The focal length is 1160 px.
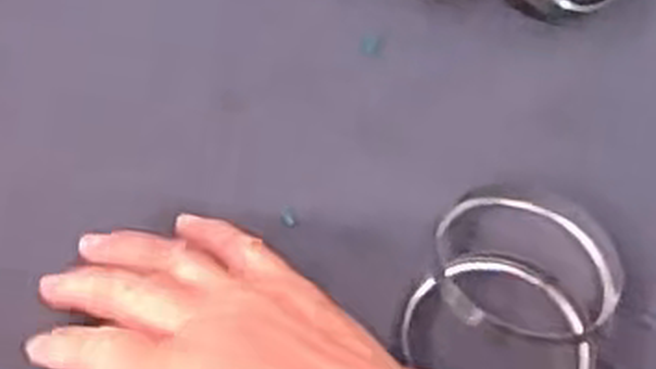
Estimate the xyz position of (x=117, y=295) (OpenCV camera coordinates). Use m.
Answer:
(-0.074, 0.039, 0.406)

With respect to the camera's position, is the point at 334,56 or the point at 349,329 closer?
the point at 349,329

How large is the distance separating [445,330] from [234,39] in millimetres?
151

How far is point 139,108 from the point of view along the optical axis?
1.569ft

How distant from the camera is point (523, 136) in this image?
48.5cm

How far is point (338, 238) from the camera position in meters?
0.457

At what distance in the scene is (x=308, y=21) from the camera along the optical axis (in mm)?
498

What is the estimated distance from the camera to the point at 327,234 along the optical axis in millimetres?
457

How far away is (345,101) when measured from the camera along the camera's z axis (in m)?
0.481

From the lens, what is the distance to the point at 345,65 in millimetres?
488

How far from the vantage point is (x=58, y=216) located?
17.96 inches

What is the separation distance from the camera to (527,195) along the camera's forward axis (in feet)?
1.579

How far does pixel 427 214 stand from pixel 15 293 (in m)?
0.163

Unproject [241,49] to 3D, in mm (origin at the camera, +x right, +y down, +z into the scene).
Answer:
(-37, -58, 491)

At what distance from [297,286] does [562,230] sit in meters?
0.115

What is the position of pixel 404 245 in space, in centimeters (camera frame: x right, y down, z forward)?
(3.0, 2.4, 45.6)

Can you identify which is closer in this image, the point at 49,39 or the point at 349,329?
the point at 349,329

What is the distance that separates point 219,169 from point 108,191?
0.046 metres

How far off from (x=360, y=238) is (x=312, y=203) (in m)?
0.024

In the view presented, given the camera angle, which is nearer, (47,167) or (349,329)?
(349,329)

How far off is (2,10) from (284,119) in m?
0.133
